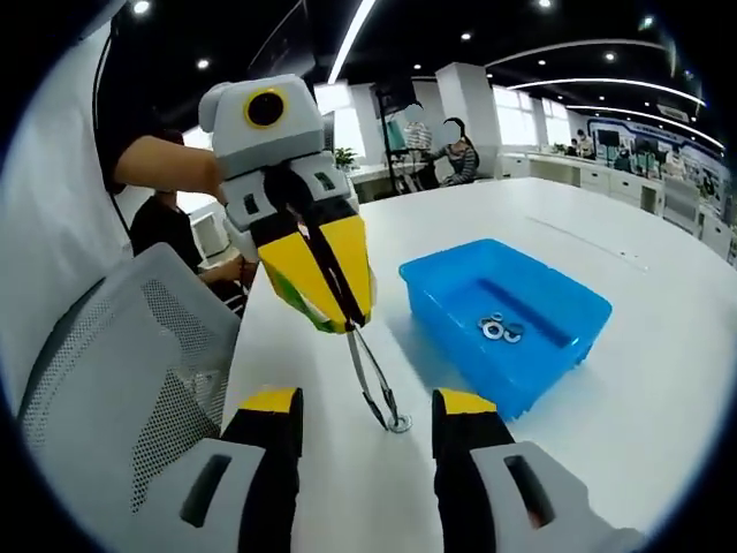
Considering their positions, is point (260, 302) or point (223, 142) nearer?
point (223, 142)

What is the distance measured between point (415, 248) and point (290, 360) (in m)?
0.265

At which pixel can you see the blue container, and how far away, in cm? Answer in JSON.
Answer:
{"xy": [461, 278], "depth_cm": 25.7}

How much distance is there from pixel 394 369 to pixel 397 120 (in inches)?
79.86

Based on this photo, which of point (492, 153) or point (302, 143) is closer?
point (302, 143)

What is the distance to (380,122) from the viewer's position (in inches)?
69.50

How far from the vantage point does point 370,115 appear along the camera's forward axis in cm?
372.9

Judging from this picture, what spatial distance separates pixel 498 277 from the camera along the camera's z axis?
248 mm

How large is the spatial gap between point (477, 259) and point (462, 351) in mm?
136

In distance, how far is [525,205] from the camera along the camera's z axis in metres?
0.517

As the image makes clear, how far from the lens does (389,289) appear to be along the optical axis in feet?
0.982

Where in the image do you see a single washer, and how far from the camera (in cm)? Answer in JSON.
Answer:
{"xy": [399, 425], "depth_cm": 14.3}

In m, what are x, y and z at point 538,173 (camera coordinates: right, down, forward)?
(2.158, -1.385, 2.335)

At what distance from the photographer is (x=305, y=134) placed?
0.137m

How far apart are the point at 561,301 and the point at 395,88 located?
202.1 centimetres

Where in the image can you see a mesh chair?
(127, 347)

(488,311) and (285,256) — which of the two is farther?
(488,311)

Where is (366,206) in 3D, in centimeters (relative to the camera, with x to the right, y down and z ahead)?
(-0.9, -23.6, 74.3)

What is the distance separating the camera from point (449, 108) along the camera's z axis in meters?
3.456

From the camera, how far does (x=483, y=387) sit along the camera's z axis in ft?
0.460
